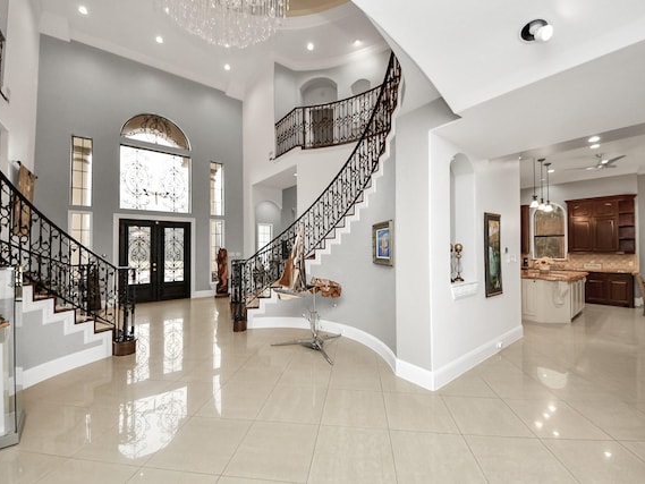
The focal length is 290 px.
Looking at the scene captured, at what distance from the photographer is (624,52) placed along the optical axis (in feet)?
5.74

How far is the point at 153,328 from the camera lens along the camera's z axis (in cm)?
572

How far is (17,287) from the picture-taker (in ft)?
8.88

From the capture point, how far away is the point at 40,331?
3.53 meters

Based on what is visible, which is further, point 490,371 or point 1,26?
point 1,26

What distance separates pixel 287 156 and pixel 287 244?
285cm

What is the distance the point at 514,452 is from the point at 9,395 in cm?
398

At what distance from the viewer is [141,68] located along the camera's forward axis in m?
8.75

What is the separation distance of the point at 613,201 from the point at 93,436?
1130cm

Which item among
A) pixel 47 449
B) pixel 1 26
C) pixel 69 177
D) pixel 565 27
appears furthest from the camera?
pixel 69 177

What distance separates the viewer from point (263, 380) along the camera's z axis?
11.0 ft

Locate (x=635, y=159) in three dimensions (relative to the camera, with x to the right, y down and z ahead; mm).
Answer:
(7091, -1873, 6349)

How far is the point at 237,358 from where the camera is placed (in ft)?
13.2

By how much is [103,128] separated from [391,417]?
32.2ft

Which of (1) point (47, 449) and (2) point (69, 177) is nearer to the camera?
(1) point (47, 449)

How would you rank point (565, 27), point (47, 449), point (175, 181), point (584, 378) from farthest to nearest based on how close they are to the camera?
point (175, 181) > point (584, 378) > point (47, 449) > point (565, 27)

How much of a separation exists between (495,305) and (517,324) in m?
0.96

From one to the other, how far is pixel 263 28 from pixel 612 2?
5.18 metres

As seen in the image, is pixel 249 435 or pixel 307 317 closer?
pixel 249 435

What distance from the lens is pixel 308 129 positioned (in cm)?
843

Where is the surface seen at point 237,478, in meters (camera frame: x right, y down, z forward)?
(-0.55, 1.54, 1.88)

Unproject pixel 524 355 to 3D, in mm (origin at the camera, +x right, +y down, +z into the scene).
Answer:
(2880, 1615, 4032)

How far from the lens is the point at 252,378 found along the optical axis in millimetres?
3405
